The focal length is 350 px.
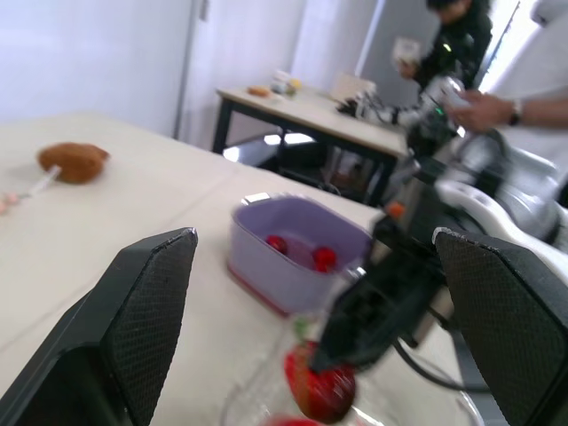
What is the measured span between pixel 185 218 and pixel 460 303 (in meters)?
0.438

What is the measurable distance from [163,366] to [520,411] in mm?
73

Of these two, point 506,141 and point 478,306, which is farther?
point 506,141

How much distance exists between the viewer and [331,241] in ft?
1.565

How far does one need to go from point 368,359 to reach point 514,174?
149mm

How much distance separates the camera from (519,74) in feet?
3.089

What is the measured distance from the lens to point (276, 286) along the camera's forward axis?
35.7cm

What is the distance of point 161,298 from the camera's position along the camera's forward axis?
0.074 m

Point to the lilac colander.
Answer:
(292, 258)

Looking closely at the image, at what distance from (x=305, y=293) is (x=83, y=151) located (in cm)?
38.9

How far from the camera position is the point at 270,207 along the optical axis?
0.457m

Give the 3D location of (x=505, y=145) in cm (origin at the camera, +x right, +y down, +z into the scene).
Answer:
(13.8, -4.3, 21.5)

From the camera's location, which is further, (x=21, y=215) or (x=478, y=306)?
(x=21, y=215)

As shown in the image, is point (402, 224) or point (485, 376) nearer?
point (485, 376)

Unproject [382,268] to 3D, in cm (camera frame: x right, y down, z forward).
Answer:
(5.0, 2.7, 17.6)

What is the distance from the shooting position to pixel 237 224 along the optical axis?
1.195 ft

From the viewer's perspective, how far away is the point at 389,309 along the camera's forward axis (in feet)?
0.563

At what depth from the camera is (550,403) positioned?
6.2 cm
